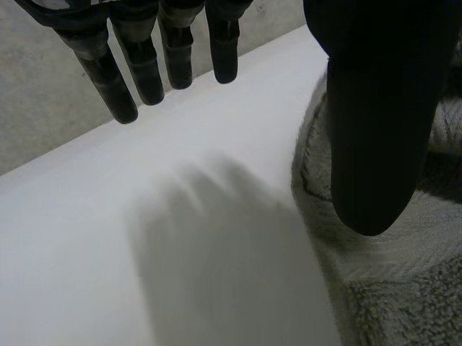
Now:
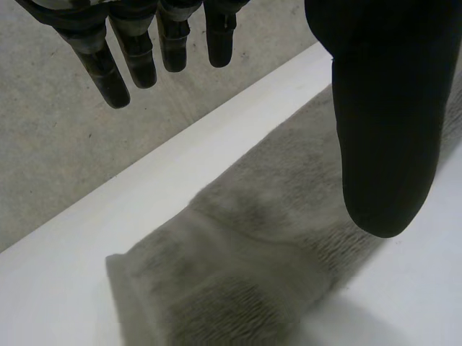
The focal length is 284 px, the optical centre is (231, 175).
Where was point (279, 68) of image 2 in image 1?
[297, 29]
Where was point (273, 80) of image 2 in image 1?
[288, 41]
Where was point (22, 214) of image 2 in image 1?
[1, 150]
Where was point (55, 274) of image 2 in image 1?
[26, 214]
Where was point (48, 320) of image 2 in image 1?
[8, 259]
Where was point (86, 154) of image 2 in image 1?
[77, 95]
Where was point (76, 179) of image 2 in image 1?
[63, 121]
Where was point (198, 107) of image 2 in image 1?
[203, 61]
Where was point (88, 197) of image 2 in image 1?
[74, 142]
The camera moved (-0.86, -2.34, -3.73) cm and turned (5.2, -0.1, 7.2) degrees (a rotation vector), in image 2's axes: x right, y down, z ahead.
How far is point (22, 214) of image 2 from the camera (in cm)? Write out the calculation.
Match in image 1: (1, 150)
Lens distortion: small
Corrected for the turn = (1, 150) rotated by (-5.2, 0.1, -7.2) degrees = (2, 205)
Disparity in x = 2 - 22 = -20 px
Pixels from centre = 2 - 231 = -229 px
Depth = (focal length * move right - pixels from centre * move ahead) / disparity = (284 * (-0.86) - (-229) * (-3.73)) / (-20) = (-244.24 - 854.17) / (-20) = -1098.41 / (-20) = 54.9 cm
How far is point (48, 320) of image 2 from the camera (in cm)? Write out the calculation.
Match in image 1: (8, 259)
Lens distortion: small
Corrected for the turn = (8, 259) rotated by (-5.2, 0.1, -7.2) degrees = (15, 316)
Disparity in x = 15 - 48 = -33 px
Pixels from centre = 15 - 231 = -216 px
Depth = (focal length * move right - pixels from centre * move ahead) / disparity = (284 * (-0.86) - (-216) * (-3.73)) / (-33) = (-244.24 - 805.68) / (-33) = -1049.92 / (-33) = 31.8 cm
